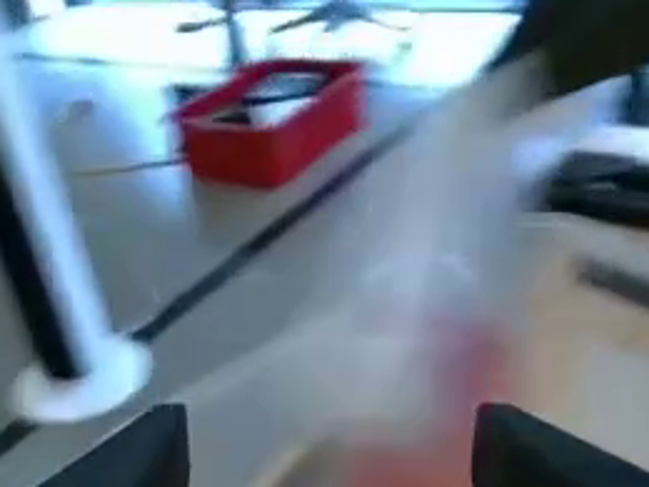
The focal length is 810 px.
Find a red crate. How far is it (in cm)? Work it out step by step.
Pixel: (240, 153)
Opposite edges: (191, 169), (360, 68)
Apparent span = sqrt((360 - 191)^2 + (169 - 68)^2) = 197 px
Real span: about 64.7 cm
Depth = focal length * real span / apparent span = 810 * 64.7 / 197 = 266.0 cm
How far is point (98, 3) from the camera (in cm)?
425.3
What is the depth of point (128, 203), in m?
2.582
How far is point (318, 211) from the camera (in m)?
2.308
